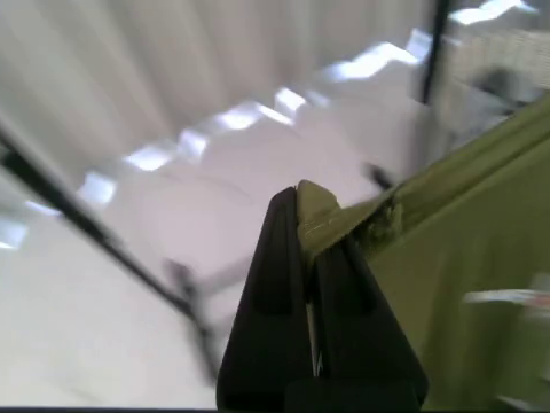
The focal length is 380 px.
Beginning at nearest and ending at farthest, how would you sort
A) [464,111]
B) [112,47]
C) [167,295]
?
[464,111] → [167,295] → [112,47]

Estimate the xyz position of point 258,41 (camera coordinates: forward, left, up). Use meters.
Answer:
(1.271, 0.056, 0.566)

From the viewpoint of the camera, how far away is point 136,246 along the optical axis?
127.7cm

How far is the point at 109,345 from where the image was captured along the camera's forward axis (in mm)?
1085

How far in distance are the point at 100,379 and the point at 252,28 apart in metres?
1.183

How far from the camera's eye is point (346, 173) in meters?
1.291

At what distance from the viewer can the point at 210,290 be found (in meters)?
1.129

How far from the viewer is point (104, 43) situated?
3.665ft

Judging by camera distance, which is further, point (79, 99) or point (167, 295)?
point (79, 99)

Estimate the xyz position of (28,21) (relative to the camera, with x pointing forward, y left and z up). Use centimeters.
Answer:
(99.8, 68.3, 51.3)

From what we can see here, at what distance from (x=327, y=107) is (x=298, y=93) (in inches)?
5.28

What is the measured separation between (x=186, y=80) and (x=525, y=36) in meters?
1.018

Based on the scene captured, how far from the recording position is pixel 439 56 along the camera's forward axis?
709 millimetres

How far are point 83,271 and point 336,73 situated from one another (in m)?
1.240

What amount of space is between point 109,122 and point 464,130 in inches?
45.34

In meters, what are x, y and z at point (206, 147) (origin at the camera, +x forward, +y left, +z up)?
(1.481, 0.272, 0.236)

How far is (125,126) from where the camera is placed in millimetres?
1367

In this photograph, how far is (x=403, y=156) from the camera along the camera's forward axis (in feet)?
4.219

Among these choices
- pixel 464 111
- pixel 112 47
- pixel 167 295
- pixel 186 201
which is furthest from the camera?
pixel 186 201

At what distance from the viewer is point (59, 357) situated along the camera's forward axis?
1.092 metres

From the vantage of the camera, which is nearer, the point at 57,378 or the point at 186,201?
the point at 57,378

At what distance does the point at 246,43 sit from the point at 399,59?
684 millimetres
